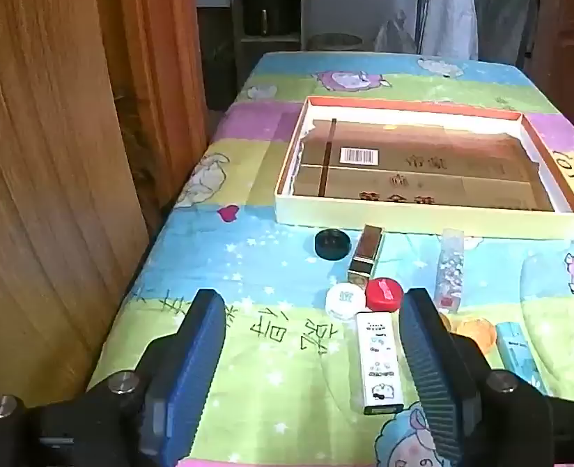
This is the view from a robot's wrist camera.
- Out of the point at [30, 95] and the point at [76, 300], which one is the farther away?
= point at [76, 300]
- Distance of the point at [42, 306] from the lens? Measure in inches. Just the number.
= 9.3
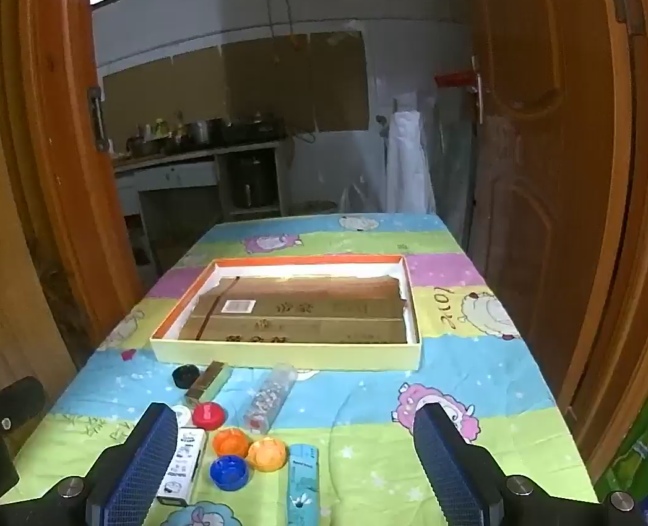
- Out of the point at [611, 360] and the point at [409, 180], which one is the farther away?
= point at [409, 180]
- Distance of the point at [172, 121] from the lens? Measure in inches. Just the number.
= 91.1
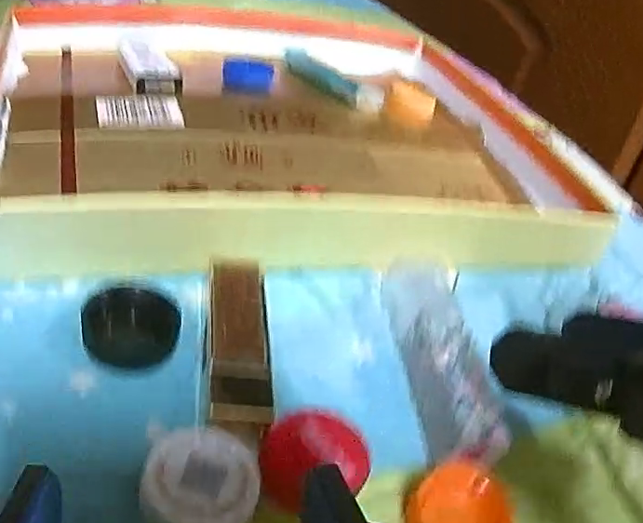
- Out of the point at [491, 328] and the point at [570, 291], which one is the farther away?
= point at [570, 291]
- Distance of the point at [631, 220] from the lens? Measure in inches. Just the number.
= 14.6
